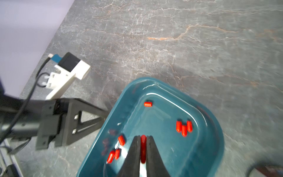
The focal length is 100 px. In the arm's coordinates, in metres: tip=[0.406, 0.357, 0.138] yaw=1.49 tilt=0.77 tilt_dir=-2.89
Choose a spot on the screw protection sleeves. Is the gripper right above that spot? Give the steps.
Screw protection sleeves: pixel (143, 142)
Going straight down, the gripper lands at: (142, 142)
Error right in the image ≈ 0.004 m
Error up in the image ≈ 0.003 m
Image right, in the arm's axes = (cos(yaw), sin(yaw)) = (cos(1.49), sin(1.49)) = (0.081, 0.997)
Image up, in the arm's axes = (-sin(yaw), cos(yaw)) = (-0.997, 0.081)
Move = error right × image right + error up × image up = 0.004 × (0.081, 0.997) + 0.003 × (-0.997, 0.081) = (-0.003, 0.004) m
Goal = tip + move = (0.406, 0.357) + (-0.003, 0.004) = (0.403, 0.361) m
Length of the move = √((-0.003)² + 0.004²) = 0.005 m
Lined up (within 0.02 m)? 0.005 < 0.02, so yes
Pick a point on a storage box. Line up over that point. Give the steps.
Storage box: pixel (215, 135)
Going straight down, the gripper lands at: (142, 142)
Error right in the image ≈ 0.082 m
Error up in the image ≈ 0.001 m
Image right, in the arm's axes = (cos(yaw), sin(yaw)) = (cos(1.49), sin(1.49)) = (0.081, 0.997)
Image up, in the arm's axes = (-sin(yaw), cos(yaw)) = (-0.997, 0.081)
Move = error right × image right + error up × image up = 0.082 × (0.081, 0.997) + 0.001 × (-0.997, 0.081) = (0.006, 0.082) m
Goal = tip + move = (0.406, 0.357) + (0.006, 0.082) = (0.412, 0.439) m
Length of the move = √(0.006² + 0.082²) = 0.082 m
Already lined up (within 0.02 m)? 0.082 ≥ 0.02, so no
